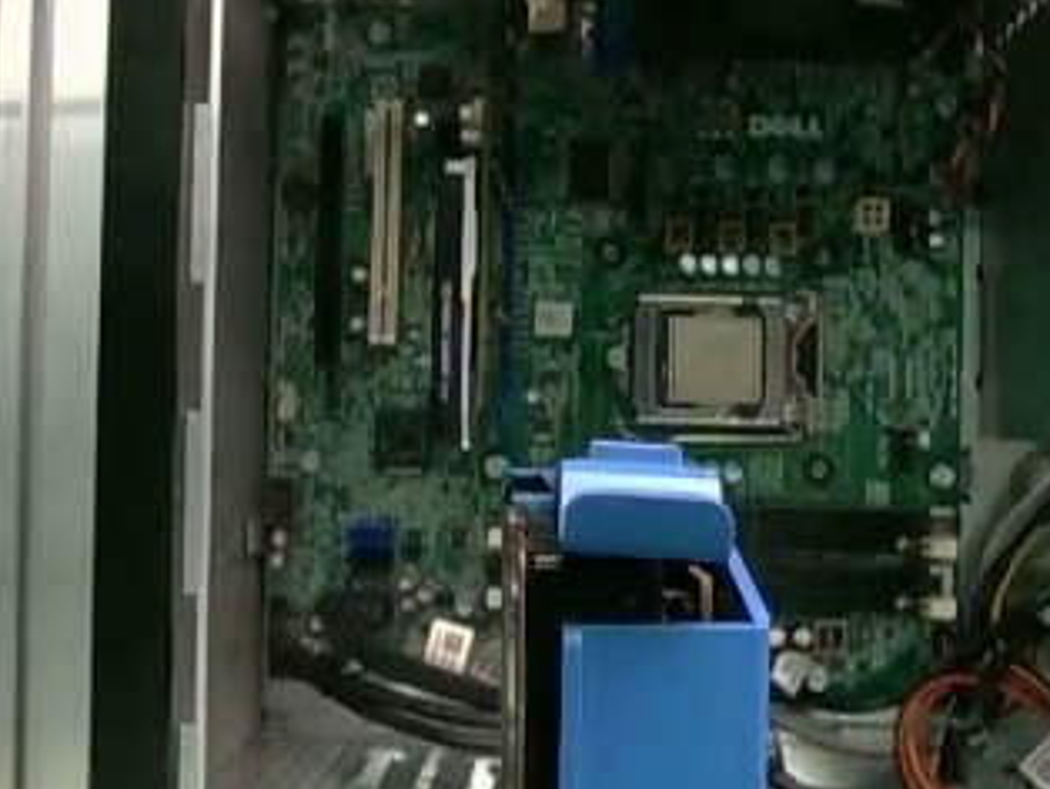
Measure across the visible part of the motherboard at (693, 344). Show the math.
Physical size ≈ 24.2 cm
Edge pixels: (274, 330), (959, 354)
Apparent size = √((959 - 274)² + (354 - 330)²) = 685 px
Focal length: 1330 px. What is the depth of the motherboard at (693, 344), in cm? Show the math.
Depth = focal length · physical size / apparent size = 1330 · 24.2 / 685 = 47.0 cm
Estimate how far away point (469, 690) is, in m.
0.397
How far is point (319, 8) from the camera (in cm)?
47.3
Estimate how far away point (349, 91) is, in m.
0.475
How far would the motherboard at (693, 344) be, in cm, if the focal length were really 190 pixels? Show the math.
Depth = focal length · physical size / apparent size = 190 · 24.2 / 685 = 6.7 cm
